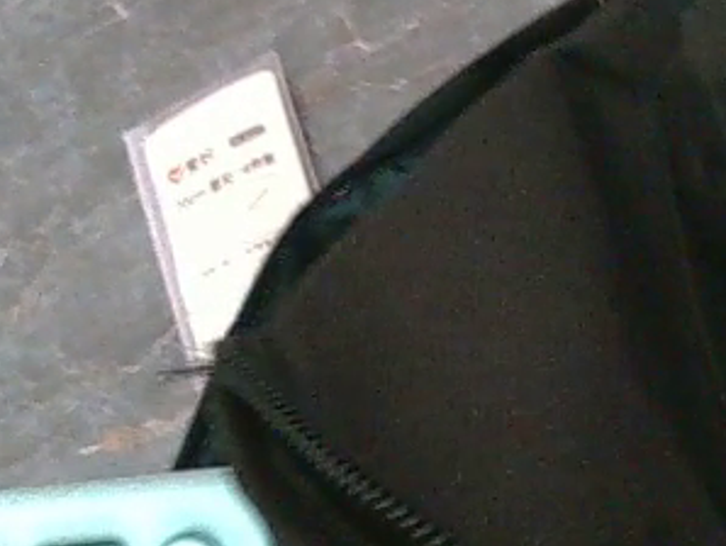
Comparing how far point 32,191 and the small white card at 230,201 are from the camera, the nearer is the small white card at 230,201.
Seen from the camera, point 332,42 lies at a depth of 418 mm.
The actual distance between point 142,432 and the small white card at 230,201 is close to 113 mm.
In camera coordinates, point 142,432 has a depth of 442 mm.
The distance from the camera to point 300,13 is 429 mm.
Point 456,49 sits 387 mm from the camera.
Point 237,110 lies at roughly 432 mm from the camera.
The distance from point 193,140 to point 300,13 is 74 mm.
